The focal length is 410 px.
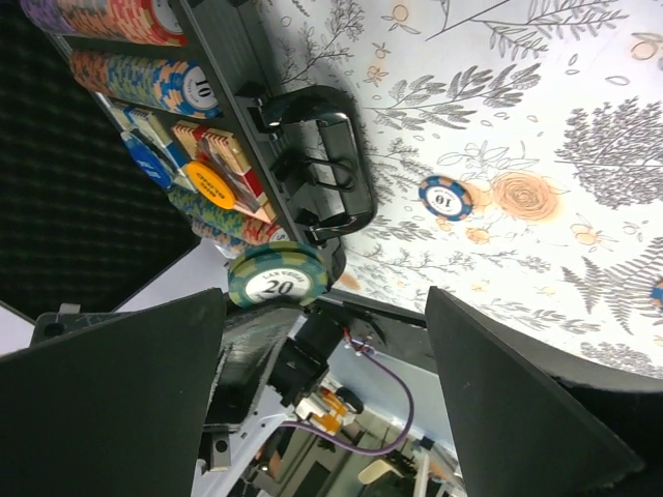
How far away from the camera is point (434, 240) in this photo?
33.5cm

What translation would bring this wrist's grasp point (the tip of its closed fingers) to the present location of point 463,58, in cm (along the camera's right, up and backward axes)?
(6.9, 11.4, -5.3)

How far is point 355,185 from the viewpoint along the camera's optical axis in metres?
0.301

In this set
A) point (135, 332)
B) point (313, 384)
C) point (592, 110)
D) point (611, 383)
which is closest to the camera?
point (611, 383)

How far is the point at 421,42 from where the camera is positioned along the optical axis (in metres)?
0.210

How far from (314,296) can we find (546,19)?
152 mm

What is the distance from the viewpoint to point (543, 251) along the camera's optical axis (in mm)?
269

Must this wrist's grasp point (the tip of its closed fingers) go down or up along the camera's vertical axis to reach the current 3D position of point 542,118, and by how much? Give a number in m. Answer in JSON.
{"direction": "up", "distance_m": 0.083}

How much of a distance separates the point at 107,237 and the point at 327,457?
628.2 centimetres

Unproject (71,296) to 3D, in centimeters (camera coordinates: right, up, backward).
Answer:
(-30.1, -5.4, -46.9)

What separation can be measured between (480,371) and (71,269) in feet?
1.602

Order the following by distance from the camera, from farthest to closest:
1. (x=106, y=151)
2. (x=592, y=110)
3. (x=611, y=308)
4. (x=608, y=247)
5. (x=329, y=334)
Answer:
(x=329, y=334), (x=106, y=151), (x=611, y=308), (x=608, y=247), (x=592, y=110)

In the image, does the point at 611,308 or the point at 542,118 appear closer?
the point at 542,118

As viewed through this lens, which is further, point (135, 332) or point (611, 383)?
point (135, 332)

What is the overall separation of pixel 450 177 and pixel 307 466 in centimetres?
645.4

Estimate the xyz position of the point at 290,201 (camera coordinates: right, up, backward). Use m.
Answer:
(-0.032, 0.039, -0.330)

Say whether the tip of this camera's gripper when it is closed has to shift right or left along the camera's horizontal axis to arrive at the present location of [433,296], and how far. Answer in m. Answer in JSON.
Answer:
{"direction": "right", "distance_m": 0.040}

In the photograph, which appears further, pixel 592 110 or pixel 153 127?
pixel 153 127

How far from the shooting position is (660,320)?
25.4 cm

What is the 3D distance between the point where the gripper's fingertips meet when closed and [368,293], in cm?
35.9

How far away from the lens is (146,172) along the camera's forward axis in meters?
0.408

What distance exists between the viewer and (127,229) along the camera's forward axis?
1.594 feet

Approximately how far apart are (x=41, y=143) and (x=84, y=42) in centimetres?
12.3

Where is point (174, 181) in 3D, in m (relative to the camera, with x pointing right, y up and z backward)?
(-0.161, 0.071, -0.421)

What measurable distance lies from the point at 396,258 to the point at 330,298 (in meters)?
0.217

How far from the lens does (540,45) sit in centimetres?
17.7

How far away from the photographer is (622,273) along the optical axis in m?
0.244
